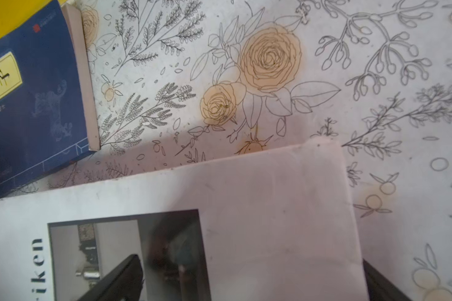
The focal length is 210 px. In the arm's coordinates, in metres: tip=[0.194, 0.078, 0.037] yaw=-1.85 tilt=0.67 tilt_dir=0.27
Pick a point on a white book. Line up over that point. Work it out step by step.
White book: pixel (238, 231)
Where the gripper would land: (240, 267)
Offset right in the picture ≈ 0.003 m
Offset up in the picture ≈ 0.016 m
Picture right, in the arm's axes = (cos(yaw), sin(yaw)) = (cos(-1.85), sin(-1.85)) = (-0.276, -0.961)
Picture up, in the arm's axes = (-sin(yaw), cos(yaw)) = (0.961, -0.276)
Move = offset right × picture right + offset up × picture up = 0.003 × (-0.276, -0.961) + 0.016 × (0.961, -0.276) = (0.015, -0.007) m
Target = tip + move = (0.194, 0.078) + (0.015, -0.007) = (0.209, 0.071) m
Distance to move = √(0.015² + (-0.007)²) = 0.017 m
Lined up before the move (within 0.02 m)? 0.017 < 0.02, so yes
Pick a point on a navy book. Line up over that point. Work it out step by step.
Navy book: pixel (19, 99)
Where the gripper would land: (240, 267)
Offset right in the picture ≈ -0.240 m
Offset up in the picture ≈ 0.107 m
Picture right, in the arm's axes = (cos(yaw), sin(yaw)) = (cos(-1.85), sin(-1.85)) = (-0.276, -0.961)
Picture up, in the arm's axes = (-sin(yaw), cos(yaw)) = (0.961, -0.276)
Move = offset right × picture right + offset up × picture up = -0.240 × (-0.276, -0.961) + 0.107 × (0.961, -0.276) = (0.169, 0.201) m
Target = tip + move = (0.194, 0.078) + (0.169, 0.201) = (0.363, 0.279) m
Distance to move = √(0.169² + 0.201²) = 0.263 m
Lined up before the move (within 0.02 m)? 0.263 ≥ 0.02, so no
